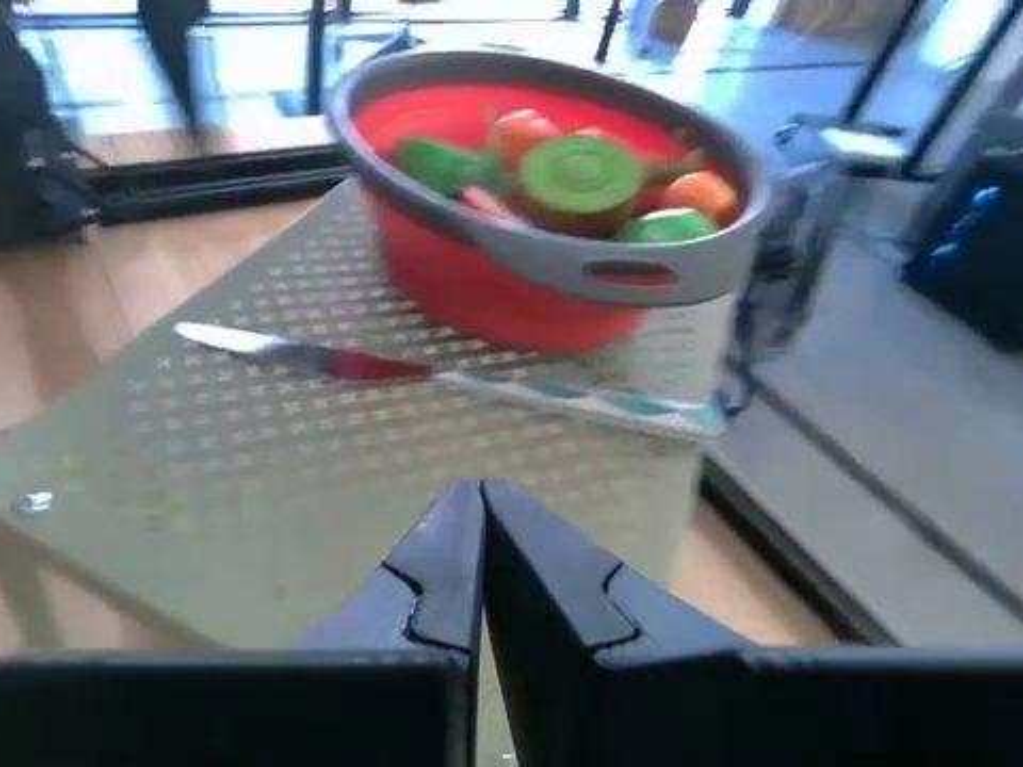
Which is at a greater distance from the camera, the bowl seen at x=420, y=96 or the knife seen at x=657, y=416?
The bowl
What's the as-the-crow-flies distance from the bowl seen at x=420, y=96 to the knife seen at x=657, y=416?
0.201 meters
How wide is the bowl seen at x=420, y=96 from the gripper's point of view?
0.153 meters
